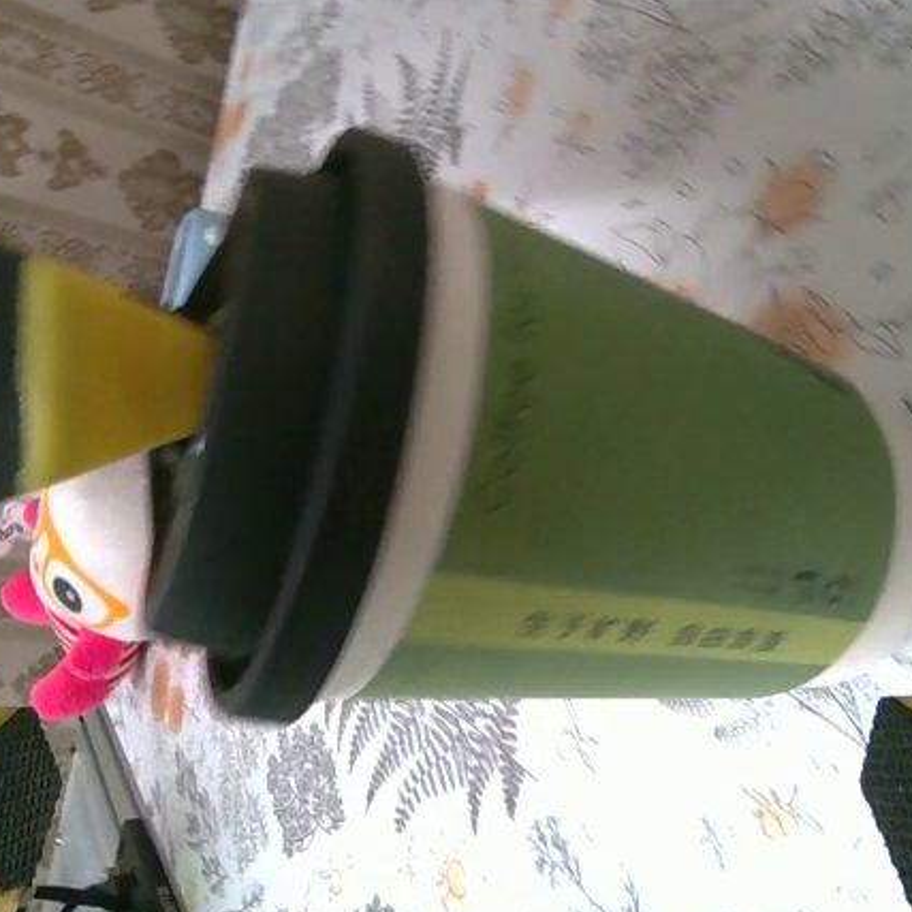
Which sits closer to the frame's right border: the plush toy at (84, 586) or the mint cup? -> The mint cup.
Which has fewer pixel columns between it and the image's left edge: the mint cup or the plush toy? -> The plush toy.
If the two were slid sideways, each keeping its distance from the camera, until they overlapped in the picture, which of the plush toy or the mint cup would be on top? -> The mint cup.
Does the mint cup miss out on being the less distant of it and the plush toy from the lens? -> No.
